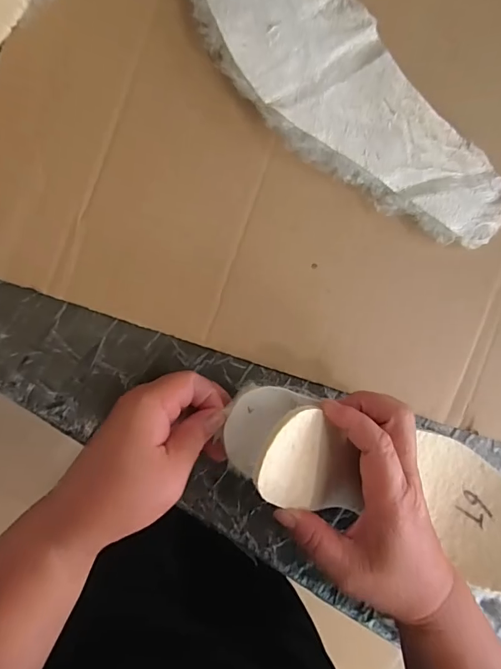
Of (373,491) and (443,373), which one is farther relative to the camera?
(443,373)

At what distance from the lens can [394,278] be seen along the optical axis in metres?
0.34

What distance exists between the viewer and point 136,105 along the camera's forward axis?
0.951ft

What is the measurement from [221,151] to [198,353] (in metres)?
0.15

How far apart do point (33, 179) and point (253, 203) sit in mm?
157

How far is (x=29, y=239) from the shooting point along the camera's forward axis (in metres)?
0.29

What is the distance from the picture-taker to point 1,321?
303 mm

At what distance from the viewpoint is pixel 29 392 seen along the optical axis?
307 mm

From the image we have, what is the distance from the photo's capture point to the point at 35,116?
279 mm

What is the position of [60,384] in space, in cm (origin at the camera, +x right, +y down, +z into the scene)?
(-14.1, 3.6, 31.3)

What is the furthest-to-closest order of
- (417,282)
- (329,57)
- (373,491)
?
(417,282) → (329,57) → (373,491)

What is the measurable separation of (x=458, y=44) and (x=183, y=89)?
0.22m

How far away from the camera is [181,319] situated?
0.32 metres

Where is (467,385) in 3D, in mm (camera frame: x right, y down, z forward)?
(181, 41, 354)

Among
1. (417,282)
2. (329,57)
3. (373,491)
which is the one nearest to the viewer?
(373,491)

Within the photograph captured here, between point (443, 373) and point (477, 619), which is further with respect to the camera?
point (443, 373)

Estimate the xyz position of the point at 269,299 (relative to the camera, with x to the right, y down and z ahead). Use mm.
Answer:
(15, -27, 323)

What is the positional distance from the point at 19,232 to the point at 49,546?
0.20 meters

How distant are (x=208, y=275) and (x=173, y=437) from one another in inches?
4.76

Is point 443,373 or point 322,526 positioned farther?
point 443,373

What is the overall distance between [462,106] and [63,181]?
31.7 cm

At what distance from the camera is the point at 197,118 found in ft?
0.97

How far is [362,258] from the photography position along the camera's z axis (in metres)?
0.33
